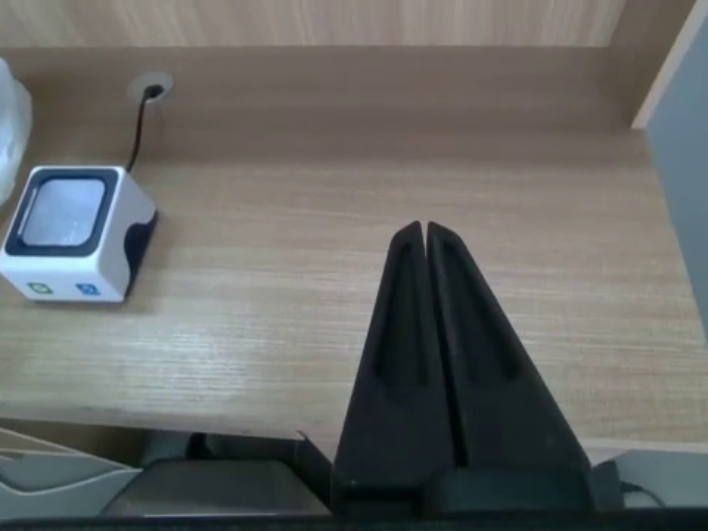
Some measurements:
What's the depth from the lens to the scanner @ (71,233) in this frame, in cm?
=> About 43.3cm.
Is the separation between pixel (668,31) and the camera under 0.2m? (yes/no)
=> no
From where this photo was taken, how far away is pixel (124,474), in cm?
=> About 106.9cm.
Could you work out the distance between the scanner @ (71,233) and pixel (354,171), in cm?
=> Around 27.0cm.
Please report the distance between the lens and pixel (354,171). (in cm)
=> 51.5cm, roughly.
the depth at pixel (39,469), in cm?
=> The depth is 109.0cm.
